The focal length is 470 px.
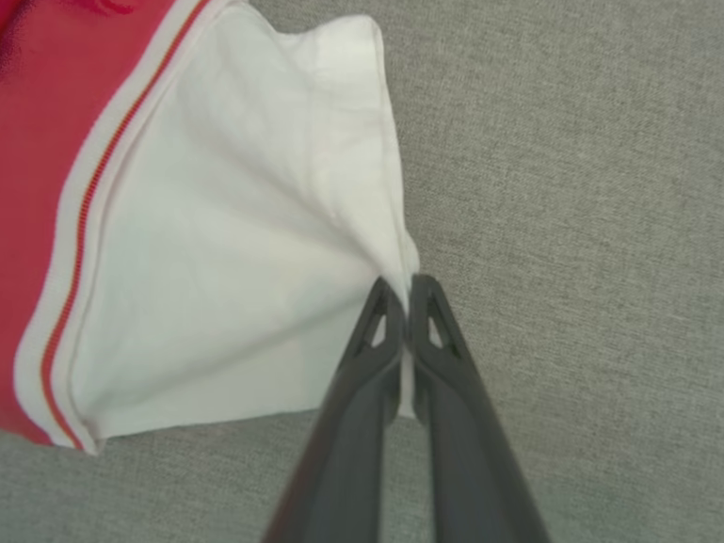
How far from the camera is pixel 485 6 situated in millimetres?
160

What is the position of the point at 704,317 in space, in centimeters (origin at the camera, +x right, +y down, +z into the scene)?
(11.8, 1.6, 15.2)

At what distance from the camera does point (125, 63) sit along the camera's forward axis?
154 mm

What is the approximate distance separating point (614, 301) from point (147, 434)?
0.17m

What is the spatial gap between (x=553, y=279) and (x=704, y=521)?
0.315ft

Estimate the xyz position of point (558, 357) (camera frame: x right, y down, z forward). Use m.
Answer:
(0.066, 0.029, 0.154)

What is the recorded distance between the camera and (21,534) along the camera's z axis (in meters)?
0.17

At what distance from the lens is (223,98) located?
5.45 inches

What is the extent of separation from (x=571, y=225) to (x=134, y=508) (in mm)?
180

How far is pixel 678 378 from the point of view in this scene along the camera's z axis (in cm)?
15.2

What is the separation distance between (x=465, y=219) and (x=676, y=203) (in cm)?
7.5

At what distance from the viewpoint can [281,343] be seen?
0.14m

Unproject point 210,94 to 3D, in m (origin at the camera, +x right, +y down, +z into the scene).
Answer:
(-0.047, -0.054, 0.141)

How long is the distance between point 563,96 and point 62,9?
17.9 cm

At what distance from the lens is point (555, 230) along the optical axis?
155 millimetres

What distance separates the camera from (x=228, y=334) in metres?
0.14

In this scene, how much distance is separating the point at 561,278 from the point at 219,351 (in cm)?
11.3

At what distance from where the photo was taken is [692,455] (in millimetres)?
151
